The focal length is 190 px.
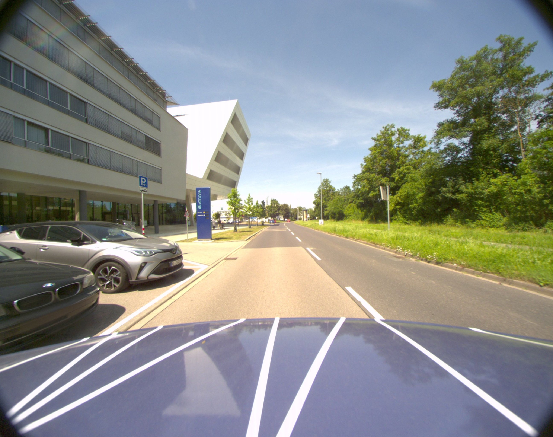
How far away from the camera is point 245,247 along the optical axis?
1200cm

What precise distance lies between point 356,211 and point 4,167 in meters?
51.4

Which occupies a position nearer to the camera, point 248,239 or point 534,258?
point 534,258

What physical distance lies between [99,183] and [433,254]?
23.2 meters

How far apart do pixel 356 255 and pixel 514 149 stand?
74.9 feet

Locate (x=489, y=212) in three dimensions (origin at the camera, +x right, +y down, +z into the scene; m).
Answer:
(19.03, -0.76, 17.41)

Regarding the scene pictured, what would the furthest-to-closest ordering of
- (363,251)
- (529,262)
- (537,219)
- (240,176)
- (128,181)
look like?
(240,176) → (128,181) → (537,219) → (363,251) → (529,262)

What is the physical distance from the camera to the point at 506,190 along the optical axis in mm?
15324

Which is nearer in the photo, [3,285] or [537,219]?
[3,285]

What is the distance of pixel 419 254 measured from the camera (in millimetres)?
7356

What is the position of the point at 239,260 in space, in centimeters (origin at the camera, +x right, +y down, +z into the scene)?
(-166, 168, 834)

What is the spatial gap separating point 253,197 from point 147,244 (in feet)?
88.6

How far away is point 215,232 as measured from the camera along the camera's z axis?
24.0 metres

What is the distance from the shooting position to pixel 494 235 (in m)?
11.9

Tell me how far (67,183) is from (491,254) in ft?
79.8

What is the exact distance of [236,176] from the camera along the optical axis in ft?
165

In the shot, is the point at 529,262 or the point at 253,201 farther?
the point at 253,201

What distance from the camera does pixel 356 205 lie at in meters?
52.0

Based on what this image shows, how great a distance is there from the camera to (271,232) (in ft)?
78.5

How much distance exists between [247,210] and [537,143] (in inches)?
1143

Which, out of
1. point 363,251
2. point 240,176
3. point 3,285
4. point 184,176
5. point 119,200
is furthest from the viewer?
point 240,176

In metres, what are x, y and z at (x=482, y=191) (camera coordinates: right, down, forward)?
(18.68, -2.64, 17.73)

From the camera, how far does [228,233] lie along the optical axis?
2118cm
